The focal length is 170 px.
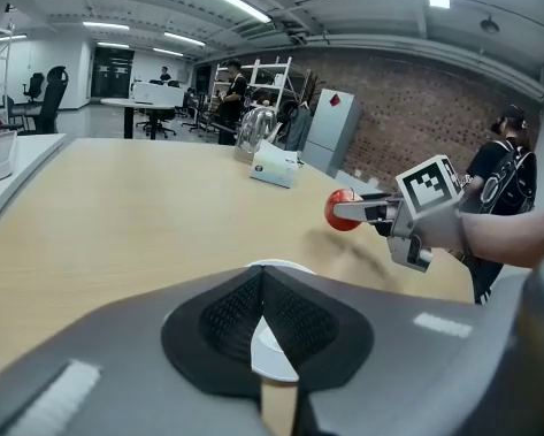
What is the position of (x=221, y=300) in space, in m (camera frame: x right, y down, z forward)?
(-0.023, 0.039, 0.077)

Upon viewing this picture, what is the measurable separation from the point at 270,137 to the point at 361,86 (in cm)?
284.3

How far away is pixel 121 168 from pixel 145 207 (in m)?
0.183

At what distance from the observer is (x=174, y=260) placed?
0.209 metres

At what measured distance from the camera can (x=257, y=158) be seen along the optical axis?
47.1 centimetres

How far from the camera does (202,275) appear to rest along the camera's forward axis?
0.209 metres

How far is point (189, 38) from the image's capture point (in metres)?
2.817

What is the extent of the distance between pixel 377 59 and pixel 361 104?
2.677 feet

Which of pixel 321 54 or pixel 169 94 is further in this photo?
pixel 321 54

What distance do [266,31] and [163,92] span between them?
2590 millimetres

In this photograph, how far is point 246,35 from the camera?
97.89 inches

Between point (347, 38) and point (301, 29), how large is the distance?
1005mm

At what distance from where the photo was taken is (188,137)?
3.087m

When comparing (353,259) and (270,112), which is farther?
(270,112)

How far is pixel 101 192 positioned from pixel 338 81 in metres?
3.475

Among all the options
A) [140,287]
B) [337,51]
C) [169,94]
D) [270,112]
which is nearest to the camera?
[140,287]

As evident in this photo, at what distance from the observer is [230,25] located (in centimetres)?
230.1

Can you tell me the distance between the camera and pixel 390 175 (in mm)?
2361

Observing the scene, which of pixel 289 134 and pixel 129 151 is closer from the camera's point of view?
pixel 129 151

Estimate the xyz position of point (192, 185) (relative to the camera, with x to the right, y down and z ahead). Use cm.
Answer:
(-18.3, -7.0, 36.9)

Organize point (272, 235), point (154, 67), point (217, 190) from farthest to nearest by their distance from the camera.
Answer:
point (154, 67)
point (217, 190)
point (272, 235)

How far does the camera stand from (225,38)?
291.1cm

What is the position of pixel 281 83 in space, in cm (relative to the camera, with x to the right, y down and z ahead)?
(20.1, -235.9, 249.1)
